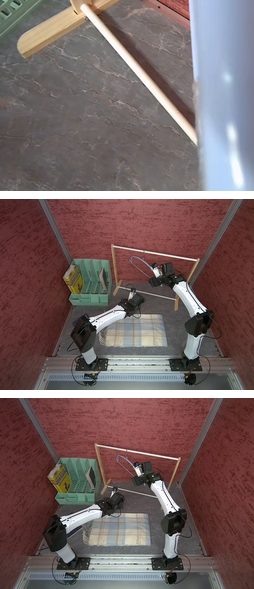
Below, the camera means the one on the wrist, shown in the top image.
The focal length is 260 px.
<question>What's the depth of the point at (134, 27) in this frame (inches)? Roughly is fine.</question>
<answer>Approx. 18 inches.</answer>
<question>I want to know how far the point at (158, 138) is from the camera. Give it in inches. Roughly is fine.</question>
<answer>Approx. 16 inches.</answer>
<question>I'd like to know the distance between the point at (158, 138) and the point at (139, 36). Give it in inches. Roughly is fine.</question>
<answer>Approx. 7 inches.</answer>
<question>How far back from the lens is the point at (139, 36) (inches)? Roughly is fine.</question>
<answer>Approx. 18 inches.</answer>
